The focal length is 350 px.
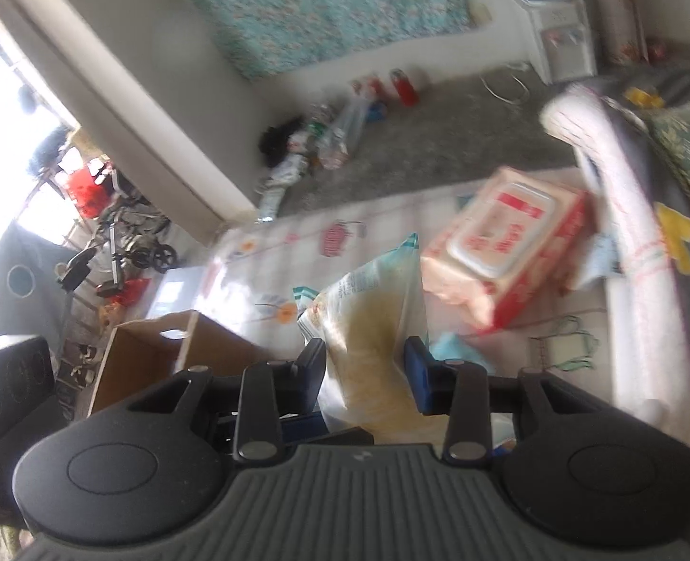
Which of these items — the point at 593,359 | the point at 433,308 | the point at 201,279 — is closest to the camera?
the point at 593,359

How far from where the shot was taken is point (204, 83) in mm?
1483

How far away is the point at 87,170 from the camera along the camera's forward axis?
175.6cm

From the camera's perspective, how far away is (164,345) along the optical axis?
2.126 feet

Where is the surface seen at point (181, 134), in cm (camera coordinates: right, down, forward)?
(-76.7, -66.3, 142.3)

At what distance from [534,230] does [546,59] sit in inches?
51.36

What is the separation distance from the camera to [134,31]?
3.647ft

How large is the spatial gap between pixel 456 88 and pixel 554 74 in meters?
0.499

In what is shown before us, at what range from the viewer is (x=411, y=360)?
0.367 feet

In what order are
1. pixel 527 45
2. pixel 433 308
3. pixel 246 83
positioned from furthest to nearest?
pixel 246 83 > pixel 527 45 > pixel 433 308

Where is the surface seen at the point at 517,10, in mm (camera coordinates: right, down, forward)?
(691, -1093, 1007)

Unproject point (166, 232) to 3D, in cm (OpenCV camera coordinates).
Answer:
(-117.0, -30.0, 211.6)

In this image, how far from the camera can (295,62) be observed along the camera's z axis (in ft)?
5.124

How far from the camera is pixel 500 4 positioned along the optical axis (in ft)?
3.635

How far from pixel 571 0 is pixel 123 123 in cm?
207.7

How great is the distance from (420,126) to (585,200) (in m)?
1.293

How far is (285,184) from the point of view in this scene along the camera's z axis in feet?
5.670

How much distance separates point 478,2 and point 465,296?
1.540 m

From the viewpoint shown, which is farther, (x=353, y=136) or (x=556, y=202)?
(x=353, y=136)

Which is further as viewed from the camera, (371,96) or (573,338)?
(371,96)

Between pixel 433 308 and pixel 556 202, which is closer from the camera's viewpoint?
pixel 556 202

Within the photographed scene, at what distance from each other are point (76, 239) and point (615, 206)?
2.934 m

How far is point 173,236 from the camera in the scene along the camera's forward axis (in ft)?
6.858
